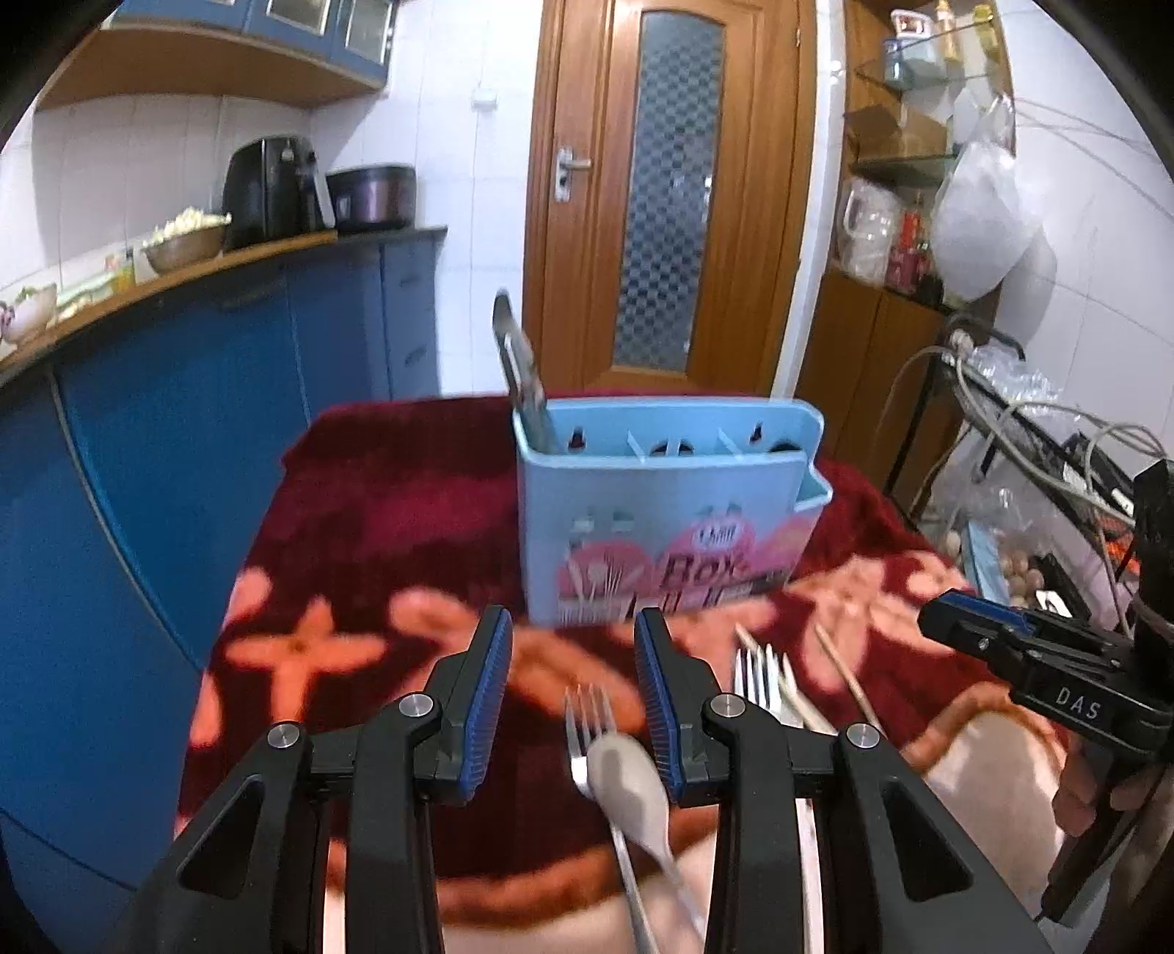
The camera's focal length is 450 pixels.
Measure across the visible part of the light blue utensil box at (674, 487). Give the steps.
Physical span ≈ 12.6 cm
Edges: (669, 399), (682, 610)
Span in pixels = sqrt((682 - 669)^2 + (610 - 399)^2) = 211 px
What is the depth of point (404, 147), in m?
1.027
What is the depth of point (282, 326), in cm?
60.9
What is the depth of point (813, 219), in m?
1.093
